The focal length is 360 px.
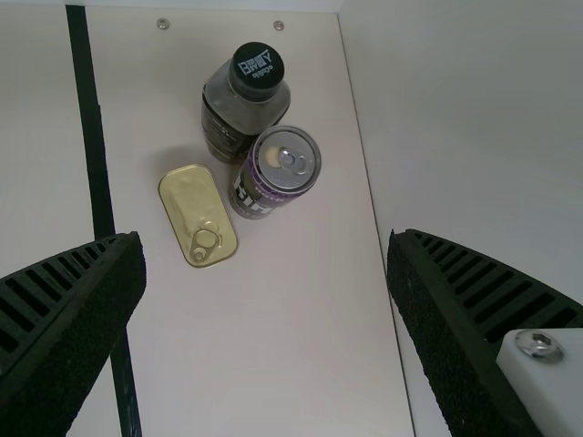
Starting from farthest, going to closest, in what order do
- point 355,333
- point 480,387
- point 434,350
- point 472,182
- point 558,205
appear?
point 355,333 → point 472,182 → point 558,205 → point 434,350 → point 480,387

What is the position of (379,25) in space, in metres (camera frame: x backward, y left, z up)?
(-0.394, -0.097, 0.214)

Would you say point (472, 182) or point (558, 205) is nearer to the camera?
point (558, 205)

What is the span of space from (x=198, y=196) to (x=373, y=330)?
0.26 meters

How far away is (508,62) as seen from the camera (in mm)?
252

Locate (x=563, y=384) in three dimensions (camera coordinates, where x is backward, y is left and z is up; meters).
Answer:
(-0.054, -0.042, -0.026)

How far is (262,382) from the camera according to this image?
0.39 metres

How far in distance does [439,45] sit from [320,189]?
19.8cm

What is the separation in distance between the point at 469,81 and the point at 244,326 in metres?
0.32

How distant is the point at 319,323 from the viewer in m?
0.42

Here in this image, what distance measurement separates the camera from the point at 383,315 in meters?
0.44

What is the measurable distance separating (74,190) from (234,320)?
21.5 centimetres

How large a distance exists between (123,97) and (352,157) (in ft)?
0.91

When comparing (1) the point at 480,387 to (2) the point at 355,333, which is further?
(2) the point at 355,333

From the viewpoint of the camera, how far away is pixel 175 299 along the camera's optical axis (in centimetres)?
37.7

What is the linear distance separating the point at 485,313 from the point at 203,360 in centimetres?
35.5

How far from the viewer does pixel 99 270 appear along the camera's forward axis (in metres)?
0.09

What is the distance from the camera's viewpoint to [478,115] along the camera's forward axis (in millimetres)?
284

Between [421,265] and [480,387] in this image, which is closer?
[480,387]

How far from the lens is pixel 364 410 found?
0.42m

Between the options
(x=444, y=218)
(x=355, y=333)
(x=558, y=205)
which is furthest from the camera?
(x=355, y=333)

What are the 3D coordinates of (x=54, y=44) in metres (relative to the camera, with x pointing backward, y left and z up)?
(-0.377, 0.253, 0.185)

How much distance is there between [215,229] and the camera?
353 mm
